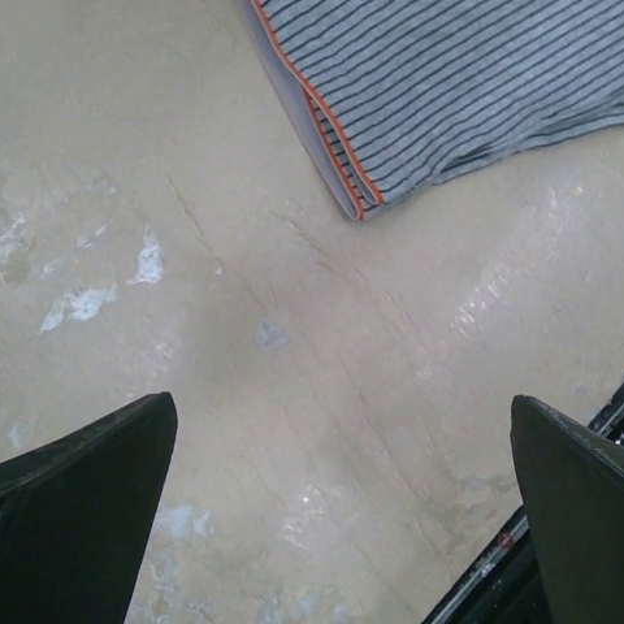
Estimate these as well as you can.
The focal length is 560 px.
Q: Do I correct left or right to get aligned with the grey striped underwear at (x=428, y=85)? Use a full sentence.
A: To bring the tool in line with the grey striped underwear at (x=428, y=85), nudge it right.
Q: Distance from the jaw tips to the grey striped underwear at (x=428, y=85) along the approach axis? Answer in centimeters. Use a full sentence.
A: Measured along the approach axis, the fingertips are short of the grey striped underwear at (x=428, y=85) by 21.5cm.
